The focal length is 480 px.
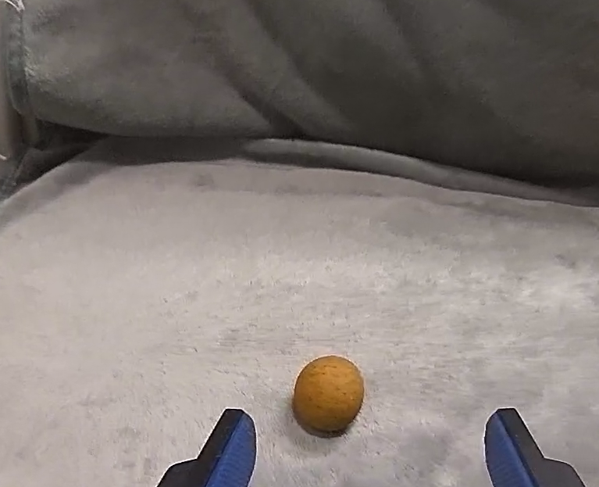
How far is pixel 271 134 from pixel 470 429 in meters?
0.206

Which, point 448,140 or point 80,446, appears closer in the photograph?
point 80,446

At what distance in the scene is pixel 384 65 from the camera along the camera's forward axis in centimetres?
25.3

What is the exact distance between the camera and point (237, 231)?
24.4 centimetres

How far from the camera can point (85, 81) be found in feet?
0.791

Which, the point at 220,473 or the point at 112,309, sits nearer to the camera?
the point at 220,473

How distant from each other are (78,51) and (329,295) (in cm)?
19.1

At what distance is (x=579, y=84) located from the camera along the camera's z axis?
0.238 m

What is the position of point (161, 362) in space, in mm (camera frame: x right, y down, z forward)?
(-56, 45, 181)

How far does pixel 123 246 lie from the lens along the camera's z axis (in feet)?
0.760

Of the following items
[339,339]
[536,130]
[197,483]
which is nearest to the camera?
[197,483]

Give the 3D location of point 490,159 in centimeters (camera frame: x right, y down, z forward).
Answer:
(12.1, -5.6, 28.8)

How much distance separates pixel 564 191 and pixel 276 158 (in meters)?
0.197

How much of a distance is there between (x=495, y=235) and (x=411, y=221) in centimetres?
4.9

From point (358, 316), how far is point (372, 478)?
74 mm

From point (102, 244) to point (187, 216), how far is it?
0.156 ft

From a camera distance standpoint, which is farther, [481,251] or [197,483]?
[481,251]

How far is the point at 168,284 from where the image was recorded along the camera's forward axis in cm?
21.3

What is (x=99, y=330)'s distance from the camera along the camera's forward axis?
19.1 cm

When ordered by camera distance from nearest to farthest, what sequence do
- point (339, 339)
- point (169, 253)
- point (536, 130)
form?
point (339, 339), point (169, 253), point (536, 130)

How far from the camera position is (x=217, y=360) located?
18.3 centimetres

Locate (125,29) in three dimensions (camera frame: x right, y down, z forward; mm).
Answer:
(-103, -123, 245)

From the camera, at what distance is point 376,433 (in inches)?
6.39
